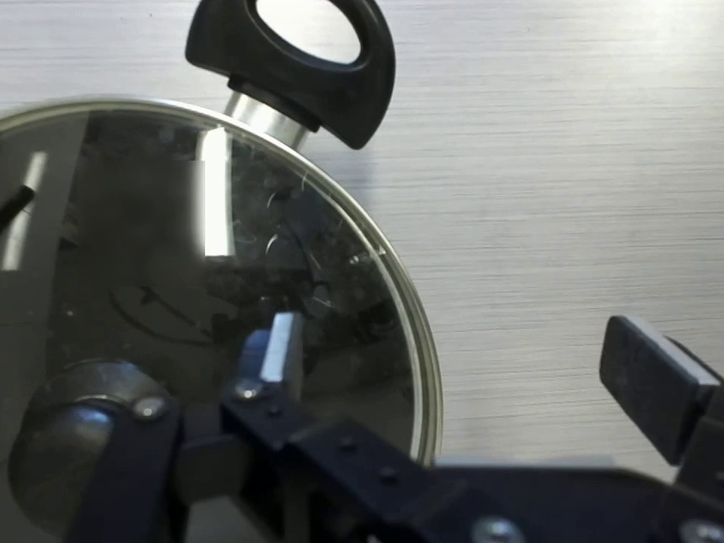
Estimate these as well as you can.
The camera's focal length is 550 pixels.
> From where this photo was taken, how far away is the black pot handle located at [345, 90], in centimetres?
21.4 centimetres
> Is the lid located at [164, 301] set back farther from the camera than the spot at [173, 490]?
Yes
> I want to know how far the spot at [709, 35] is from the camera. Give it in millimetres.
341 millimetres
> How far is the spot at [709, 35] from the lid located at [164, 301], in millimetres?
349 millimetres
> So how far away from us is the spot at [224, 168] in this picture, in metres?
0.204 metres
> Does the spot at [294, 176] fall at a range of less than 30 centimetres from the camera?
Yes
